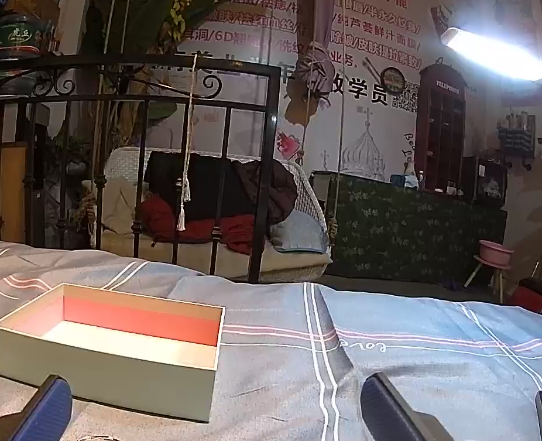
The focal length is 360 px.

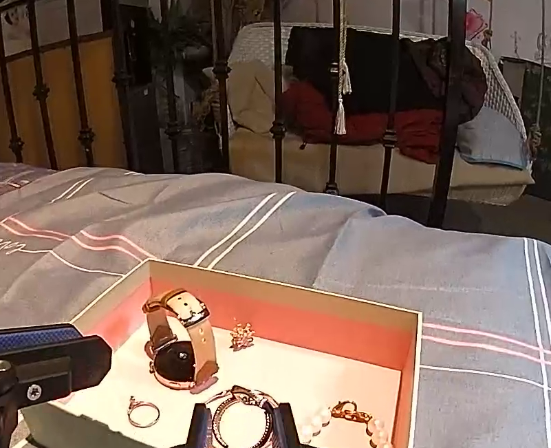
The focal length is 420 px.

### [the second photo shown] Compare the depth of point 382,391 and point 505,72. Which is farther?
point 505,72

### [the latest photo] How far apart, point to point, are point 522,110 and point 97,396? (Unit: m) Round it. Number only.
2.3

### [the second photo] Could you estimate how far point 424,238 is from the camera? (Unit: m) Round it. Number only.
0.4

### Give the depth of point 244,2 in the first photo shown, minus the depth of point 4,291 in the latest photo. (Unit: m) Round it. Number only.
2.2

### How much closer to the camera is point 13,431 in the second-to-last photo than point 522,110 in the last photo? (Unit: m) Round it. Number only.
1.8

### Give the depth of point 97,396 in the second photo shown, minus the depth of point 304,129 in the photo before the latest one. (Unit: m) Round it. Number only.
-2.5

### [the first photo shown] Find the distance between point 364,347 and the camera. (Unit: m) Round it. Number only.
0.4

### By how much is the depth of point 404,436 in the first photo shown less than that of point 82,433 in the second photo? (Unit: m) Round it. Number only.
0.1

